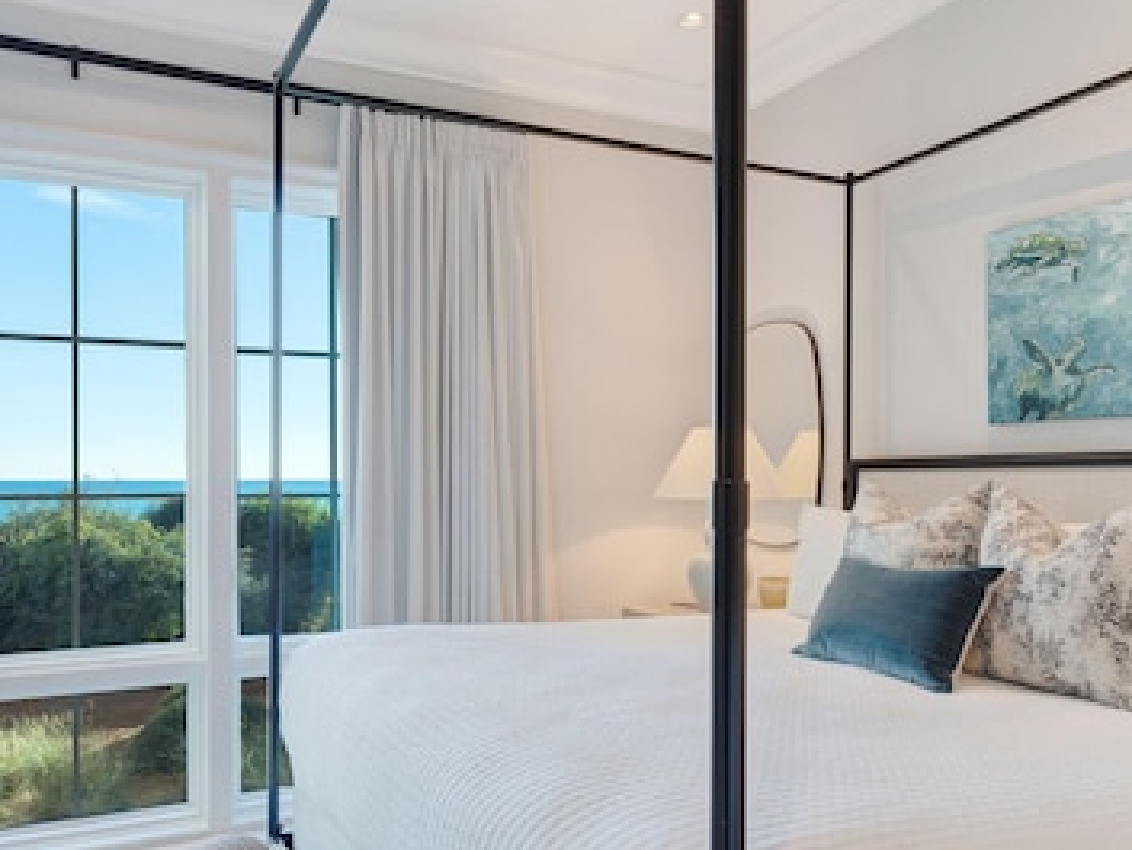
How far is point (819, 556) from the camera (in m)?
2.766
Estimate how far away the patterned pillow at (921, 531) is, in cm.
222.8
